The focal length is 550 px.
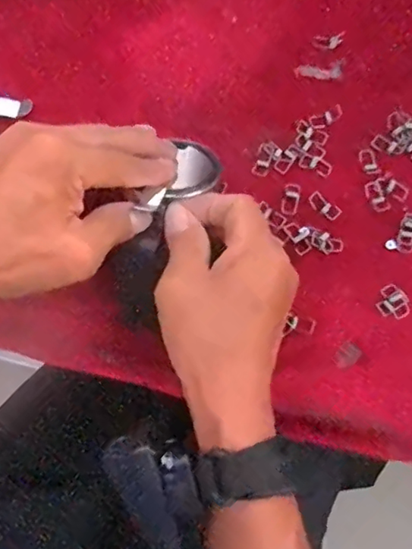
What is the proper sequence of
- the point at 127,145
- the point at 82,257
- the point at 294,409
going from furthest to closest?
1. the point at 294,409
2. the point at 127,145
3. the point at 82,257

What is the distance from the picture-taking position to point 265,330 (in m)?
0.300

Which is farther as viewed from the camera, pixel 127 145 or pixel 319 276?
pixel 319 276

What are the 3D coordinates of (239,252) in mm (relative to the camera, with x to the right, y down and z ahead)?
(18, -12, 305)

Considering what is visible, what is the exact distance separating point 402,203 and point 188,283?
0.178 m

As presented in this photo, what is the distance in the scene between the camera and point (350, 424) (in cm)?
36.4

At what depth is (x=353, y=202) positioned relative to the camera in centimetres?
39.0

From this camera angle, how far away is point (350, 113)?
0.410m

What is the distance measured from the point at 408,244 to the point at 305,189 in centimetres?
8.0

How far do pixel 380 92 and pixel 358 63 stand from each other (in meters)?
0.029

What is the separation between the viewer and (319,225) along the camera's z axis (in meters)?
0.386

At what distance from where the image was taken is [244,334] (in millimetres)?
285

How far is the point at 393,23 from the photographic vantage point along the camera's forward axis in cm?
43.5

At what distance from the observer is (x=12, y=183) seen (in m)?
0.275

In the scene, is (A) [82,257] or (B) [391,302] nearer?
(A) [82,257]

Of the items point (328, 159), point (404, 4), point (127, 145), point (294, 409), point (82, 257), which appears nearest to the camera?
point (82, 257)

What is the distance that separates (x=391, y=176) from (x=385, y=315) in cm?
10.1

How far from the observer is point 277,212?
0.390 m

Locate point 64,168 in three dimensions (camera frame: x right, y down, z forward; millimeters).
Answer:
(-73, -54, 284)

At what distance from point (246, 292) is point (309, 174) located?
0.140 meters

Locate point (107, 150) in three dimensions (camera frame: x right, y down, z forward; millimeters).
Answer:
(-55, -69, 307)

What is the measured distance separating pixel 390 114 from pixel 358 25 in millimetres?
80

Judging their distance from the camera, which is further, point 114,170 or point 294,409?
point 294,409
